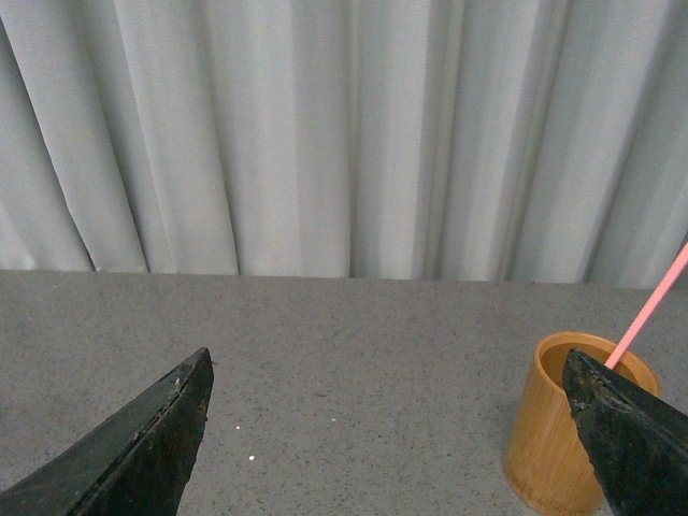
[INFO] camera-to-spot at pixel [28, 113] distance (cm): 54.0
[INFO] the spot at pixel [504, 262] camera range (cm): 66.0
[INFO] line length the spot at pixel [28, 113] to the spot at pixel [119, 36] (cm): 16.3
